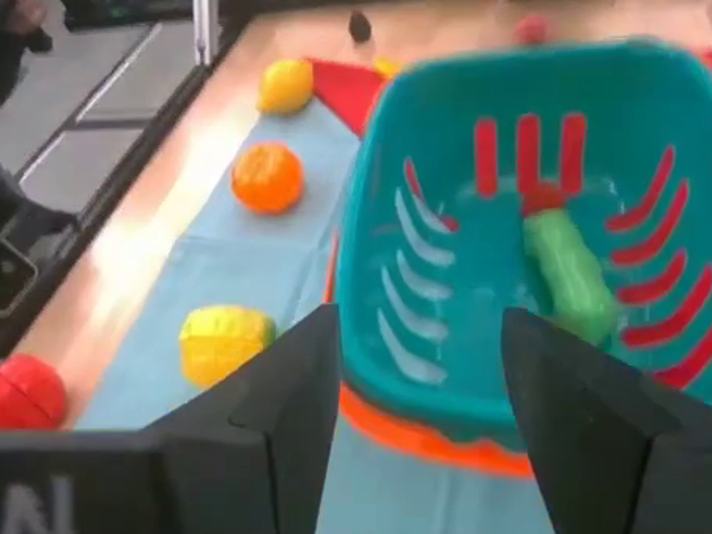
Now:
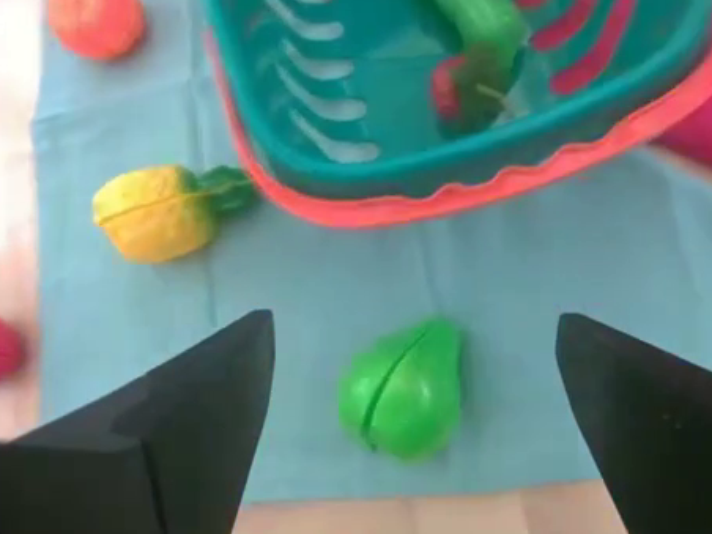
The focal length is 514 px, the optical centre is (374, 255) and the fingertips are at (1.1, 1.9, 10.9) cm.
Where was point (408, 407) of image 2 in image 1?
out of view
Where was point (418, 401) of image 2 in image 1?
out of view
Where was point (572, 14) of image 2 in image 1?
[667, 324]
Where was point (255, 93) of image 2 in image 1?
[356, 285]
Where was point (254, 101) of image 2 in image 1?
[352, 291]
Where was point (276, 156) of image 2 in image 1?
[345, 349]
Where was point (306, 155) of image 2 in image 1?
[371, 358]
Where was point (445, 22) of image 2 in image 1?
[544, 287]
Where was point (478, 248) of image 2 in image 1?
[506, 516]
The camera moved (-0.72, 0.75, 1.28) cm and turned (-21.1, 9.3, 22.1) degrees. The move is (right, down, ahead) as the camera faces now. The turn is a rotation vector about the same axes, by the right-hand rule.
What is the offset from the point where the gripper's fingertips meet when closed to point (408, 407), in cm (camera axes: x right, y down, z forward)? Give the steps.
Same point in image 1: out of view, so can't triangulate
Depth by eye: about 19.3 cm
Right of the camera = (x - centre x) * depth / focal length = (408 - 374) * 19.3 / 514 = 1.3 cm
Down from the camera = (y - centre y) * depth / focal length = (407 - 255) * 19.3 / 514 = 5.7 cm
Offset = (right, down, depth) - fingertips = (1.3, 5.7, 19.3) - (1.1, 1.9, 10.9) = (0.2, 3.8, 8.4) cm
Between the fingers? no
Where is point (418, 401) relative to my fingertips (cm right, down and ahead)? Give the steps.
Same point in image 1: out of view, so can't triangulate
Depth by eye: about 19.4 cm
Right of the camera = (x - centre x) * depth / focal length = (418 - 374) * 19.4 / 514 = 1.7 cm
Down from the camera = (y - centre y) * depth / focal length = (401 - 255) * 19.4 / 514 = 5.5 cm
Offset = (right, down, depth) - fingertips = (1.7, 5.5, 19.4) - (1.1, 1.9, 10.9) = (0.6, 3.6, 8.5) cm
Between the fingers? no
